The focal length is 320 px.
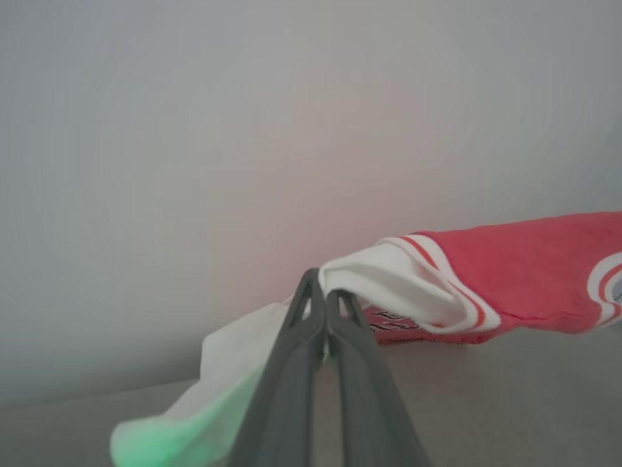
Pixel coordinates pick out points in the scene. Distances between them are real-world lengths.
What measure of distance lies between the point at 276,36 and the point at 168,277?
0.290m

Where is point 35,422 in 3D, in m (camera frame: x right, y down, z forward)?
(-0.228, 0.156, 0.257)

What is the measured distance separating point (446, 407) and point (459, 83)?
37.9 centimetres

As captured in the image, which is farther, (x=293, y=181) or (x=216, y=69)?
(x=293, y=181)

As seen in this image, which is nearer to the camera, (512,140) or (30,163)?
(30,163)

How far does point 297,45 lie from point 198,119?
0.115 metres

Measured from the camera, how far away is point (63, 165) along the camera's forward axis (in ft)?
0.974

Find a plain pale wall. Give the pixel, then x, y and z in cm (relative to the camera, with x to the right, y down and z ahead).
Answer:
[240, 130], at (-7.0, -10.2, 32.5)

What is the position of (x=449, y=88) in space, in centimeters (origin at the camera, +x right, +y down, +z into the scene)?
(16.1, -16.9, 36.5)

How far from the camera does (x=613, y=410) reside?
409mm

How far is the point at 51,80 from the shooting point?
261 mm

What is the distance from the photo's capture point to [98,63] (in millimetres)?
264

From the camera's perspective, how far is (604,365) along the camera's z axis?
19.89 inches

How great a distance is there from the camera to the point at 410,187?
1.400 ft

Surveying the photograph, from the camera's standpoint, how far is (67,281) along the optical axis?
359mm

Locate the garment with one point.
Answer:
(532, 272)

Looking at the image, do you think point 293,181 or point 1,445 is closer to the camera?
point 1,445

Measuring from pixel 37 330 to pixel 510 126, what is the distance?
2.150 feet

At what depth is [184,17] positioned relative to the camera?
263mm
